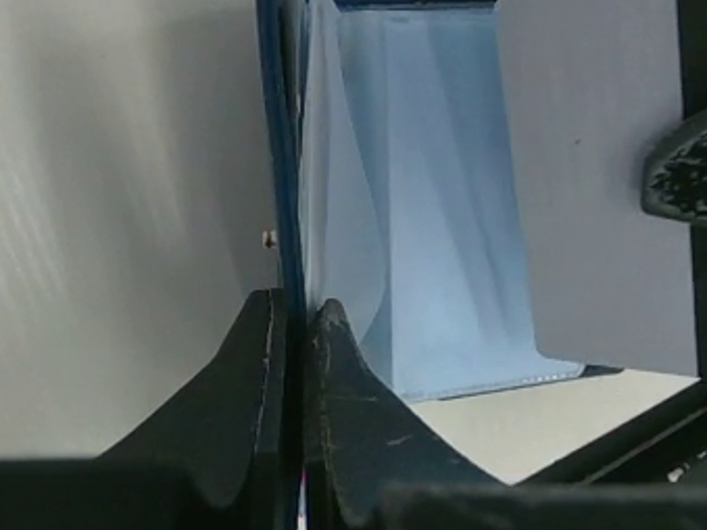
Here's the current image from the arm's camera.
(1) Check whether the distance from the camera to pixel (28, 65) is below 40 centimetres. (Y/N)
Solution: Y
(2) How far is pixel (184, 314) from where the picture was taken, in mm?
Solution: 188 millimetres
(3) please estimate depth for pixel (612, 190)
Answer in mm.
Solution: 173 millimetres
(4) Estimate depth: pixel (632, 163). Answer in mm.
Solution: 169 millimetres
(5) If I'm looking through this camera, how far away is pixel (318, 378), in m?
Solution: 0.103 metres
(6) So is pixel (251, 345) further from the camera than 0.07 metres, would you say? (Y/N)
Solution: Y
